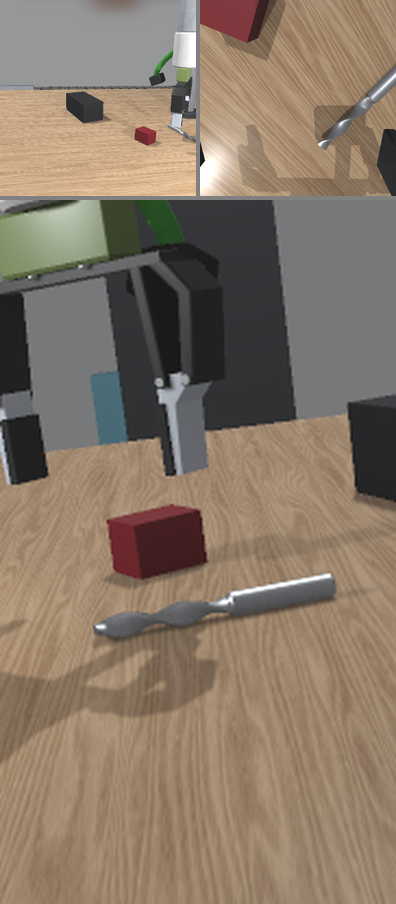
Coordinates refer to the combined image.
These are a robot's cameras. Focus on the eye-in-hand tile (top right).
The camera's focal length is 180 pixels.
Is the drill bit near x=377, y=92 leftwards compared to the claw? No.
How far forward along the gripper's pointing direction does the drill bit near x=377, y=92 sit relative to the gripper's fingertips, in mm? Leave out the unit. 61
